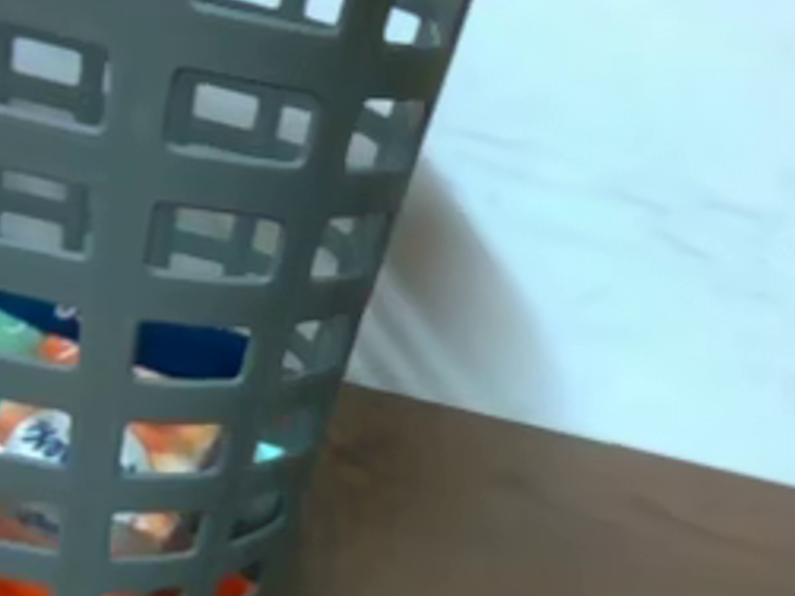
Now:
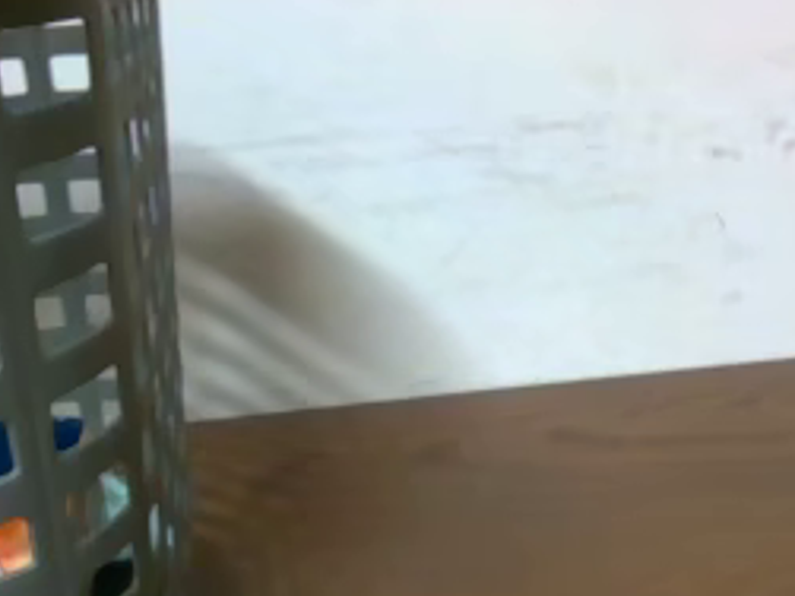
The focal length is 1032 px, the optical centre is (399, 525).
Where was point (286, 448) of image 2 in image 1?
[373, 426]
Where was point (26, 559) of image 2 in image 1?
[195, 464]
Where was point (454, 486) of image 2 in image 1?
[525, 517]
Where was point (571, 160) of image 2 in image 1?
[734, 247]
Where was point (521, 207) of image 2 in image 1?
[671, 275]
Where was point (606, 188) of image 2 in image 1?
[757, 285]
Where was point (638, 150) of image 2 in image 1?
out of view
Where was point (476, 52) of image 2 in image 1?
[684, 115]
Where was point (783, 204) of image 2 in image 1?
out of view
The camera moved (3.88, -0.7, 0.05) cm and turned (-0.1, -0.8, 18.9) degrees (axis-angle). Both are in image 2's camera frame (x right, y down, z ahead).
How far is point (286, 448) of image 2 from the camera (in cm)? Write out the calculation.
Match in image 1: (373, 426)
Lens distortion: small
Without the rotation = (373, 426) rotated by (0.1, 0.8, -18.9) degrees = (356, 436)
Parallax in x = 356 - 286 = 70 px
Pixels from centre = 356 - 399 = -43 px
Depth = (focal length * move right - pixels from centre * move ahead) / parallax = (1032 * 3.88 - (-43) * 0.05) / 70 = (4004.16 - (-2.15)) / 70 = 4006.31 / 70 = 57.2 cm
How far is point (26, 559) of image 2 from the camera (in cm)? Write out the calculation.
Match in image 1: (195, 464)
Lens distortion: small
Without the rotation = (195, 464) rotated by (0.1, 0.8, -18.9) degrees = (201, 529)
Parallax in x = 201 - 26 = 175 px
Pixels from centre = 201 - 399 = -198 px
Depth = (focal length * move right - pixels from centre * move ahead) / parallax = (1032 * 3.88 - (-198) * 0.05) / 175 = (4004.16 - (-9.9)) / 175 = 4014.06 / 175 = 22.9 cm
